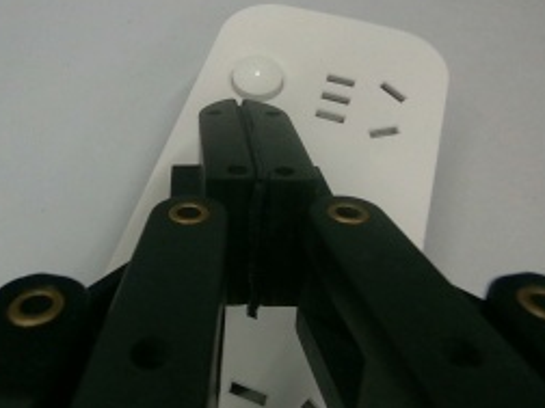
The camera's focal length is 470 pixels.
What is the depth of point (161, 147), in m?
0.162
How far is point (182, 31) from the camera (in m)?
0.189
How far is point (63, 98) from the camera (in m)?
0.177
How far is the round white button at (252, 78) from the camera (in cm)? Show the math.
Real span ≈ 1.4 cm
Opposite edges: (232, 78), (282, 78)
Span in the image = 282 - 232 = 50 px
Depth = focal length * real span / span in the image = 470 * 1.4 / 50 = 13.2 cm
